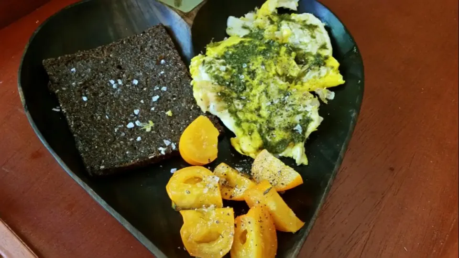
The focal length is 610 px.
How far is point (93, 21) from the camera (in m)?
0.465
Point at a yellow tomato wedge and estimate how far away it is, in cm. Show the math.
Pixel: (273, 206)
Edges: (252, 187), (298, 229)
Size in pixels = sqrt((298 - 252)^2 + (229 - 187)^2) = 62 px
Physical size: about 4.0 cm
Depth = focal length * physical size / size in pixels = 610 * 4.0 / 62 = 39.4 cm
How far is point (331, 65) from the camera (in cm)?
46.4
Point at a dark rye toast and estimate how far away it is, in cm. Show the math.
Pixel: (125, 100)
Edges: (61, 109), (192, 91)
Size in pixels = sqrt((192 - 61)^2 + (109 - 91)^2) = 132 px
Physical size: about 9.6 cm
Depth = focal length * physical size / size in pixels = 610 * 9.6 / 132 = 44.4 cm
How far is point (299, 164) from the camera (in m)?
0.434
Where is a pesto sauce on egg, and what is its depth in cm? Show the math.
Pixel: (267, 81)
Edges: (267, 15), (269, 151)
Size in pixels = sqrt((269 - 267)^2 + (151 - 15)^2) = 136 px
Physical size: about 10.2 cm
Depth = focal length * physical size / size in pixels = 610 * 10.2 / 136 = 45.8 cm
